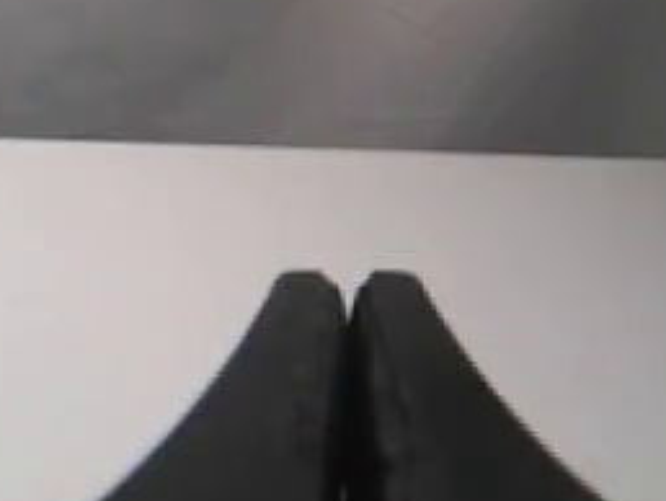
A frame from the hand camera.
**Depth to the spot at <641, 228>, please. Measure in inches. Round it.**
27 in.

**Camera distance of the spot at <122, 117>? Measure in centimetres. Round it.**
The camera is 99 cm from the spot at <122, 117>.

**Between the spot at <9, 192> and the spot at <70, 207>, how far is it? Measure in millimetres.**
Best guess: 38 mm.

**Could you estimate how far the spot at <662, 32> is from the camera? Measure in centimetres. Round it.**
Estimated at 96 cm.

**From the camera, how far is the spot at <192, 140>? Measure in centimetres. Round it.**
100 cm.

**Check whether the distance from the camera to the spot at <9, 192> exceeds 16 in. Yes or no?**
yes

